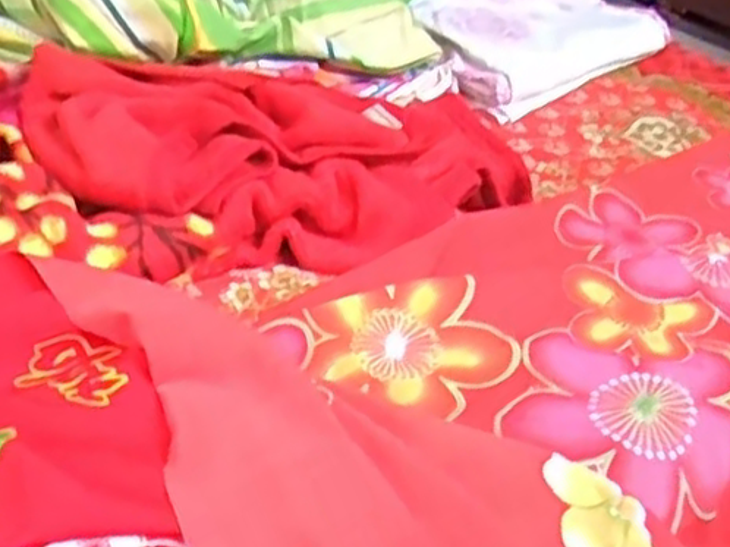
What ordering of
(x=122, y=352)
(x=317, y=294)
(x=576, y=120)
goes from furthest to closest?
(x=576, y=120), (x=317, y=294), (x=122, y=352)

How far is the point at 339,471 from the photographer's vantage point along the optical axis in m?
0.617

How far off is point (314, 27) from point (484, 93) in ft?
0.701

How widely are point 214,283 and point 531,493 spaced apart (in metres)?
0.334

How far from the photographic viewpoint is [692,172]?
41.37 inches

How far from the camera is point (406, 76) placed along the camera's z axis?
115.8 centimetres

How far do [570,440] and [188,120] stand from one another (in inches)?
17.66

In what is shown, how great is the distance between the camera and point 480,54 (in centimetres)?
117.1

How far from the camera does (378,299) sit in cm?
78.3

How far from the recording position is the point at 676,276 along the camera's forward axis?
0.867 meters

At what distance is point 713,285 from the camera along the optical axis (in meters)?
0.867

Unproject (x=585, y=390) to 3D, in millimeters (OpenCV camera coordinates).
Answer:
(171, 91, 733)

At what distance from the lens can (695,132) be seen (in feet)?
3.715

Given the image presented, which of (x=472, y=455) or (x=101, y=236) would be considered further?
(x=101, y=236)

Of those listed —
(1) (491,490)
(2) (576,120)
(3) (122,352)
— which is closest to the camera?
(1) (491,490)

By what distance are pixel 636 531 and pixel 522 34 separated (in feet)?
2.440

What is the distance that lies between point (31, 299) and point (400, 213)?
31.8 centimetres

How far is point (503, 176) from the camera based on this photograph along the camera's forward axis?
94.7 cm

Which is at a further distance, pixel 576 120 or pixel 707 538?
pixel 576 120

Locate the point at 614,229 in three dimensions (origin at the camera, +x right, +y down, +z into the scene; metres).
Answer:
(0.251, -0.044, 0.953)

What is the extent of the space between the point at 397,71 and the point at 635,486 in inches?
24.52

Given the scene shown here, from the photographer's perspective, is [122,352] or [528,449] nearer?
[528,449]

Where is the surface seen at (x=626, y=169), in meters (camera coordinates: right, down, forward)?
(0.291, -0.116, 1.058)
